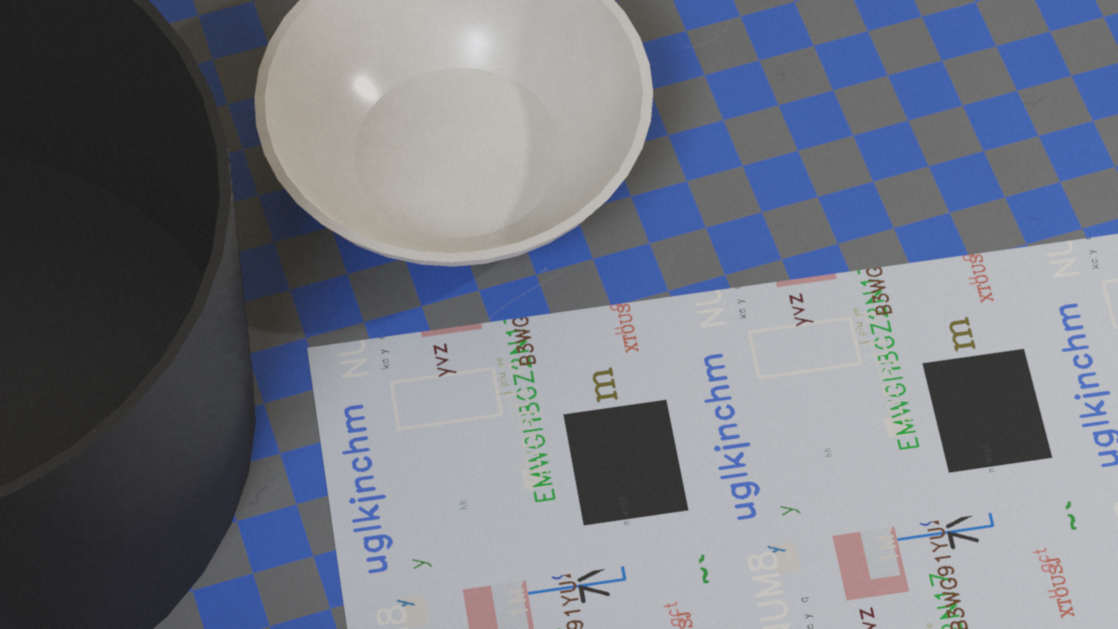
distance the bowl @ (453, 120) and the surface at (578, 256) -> roughly 60 millimeters
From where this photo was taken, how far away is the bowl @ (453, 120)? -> roughly 1158 millimeters
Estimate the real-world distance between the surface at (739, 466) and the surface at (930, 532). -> roughly 58 millimeters
